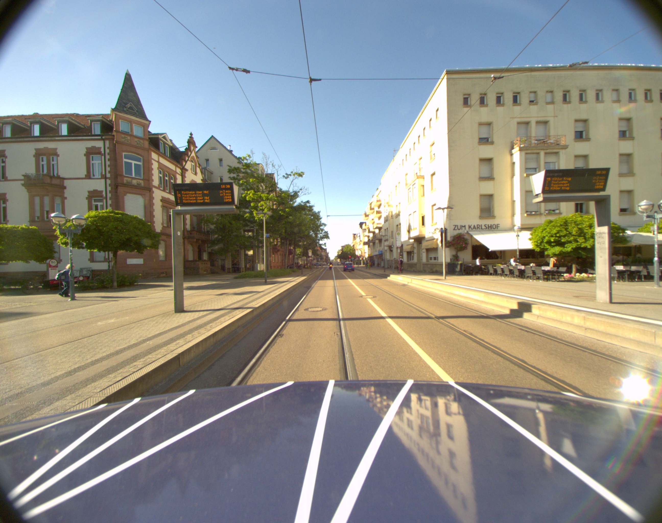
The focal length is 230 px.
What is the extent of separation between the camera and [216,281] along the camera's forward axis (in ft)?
66.3

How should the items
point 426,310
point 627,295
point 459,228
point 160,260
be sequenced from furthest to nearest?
point 160,260 → point 459,228 → point 627,295 → point 426,310

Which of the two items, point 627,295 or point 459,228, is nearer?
point 627,295

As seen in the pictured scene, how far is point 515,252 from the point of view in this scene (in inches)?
832

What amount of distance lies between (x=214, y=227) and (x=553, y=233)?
36.1m

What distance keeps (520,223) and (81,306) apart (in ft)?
97.0

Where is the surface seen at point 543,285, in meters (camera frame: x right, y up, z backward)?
(11.02, -1.12, -12.11)

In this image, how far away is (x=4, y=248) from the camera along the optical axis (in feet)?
48.1

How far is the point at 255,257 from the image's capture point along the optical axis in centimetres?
3737

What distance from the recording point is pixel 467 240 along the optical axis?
801 inches

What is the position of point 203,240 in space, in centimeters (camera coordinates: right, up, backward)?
(-1758, 327, -3186)

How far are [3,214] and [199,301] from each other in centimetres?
2962

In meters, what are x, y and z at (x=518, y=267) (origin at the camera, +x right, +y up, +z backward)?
(13.96, -0.23, -17.46)

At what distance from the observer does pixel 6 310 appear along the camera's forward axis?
893 centimetres

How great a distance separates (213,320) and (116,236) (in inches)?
531

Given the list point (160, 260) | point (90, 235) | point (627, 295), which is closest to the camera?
point (627, 295)

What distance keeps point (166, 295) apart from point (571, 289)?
1972cm

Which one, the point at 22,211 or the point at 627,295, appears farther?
the point at 22,211

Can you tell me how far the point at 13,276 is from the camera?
2177 centimetres

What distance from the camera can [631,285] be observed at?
39.5 ft

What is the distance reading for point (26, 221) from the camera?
2179 cm

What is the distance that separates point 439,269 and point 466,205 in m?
6.49

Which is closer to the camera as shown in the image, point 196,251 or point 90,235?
point 90,235
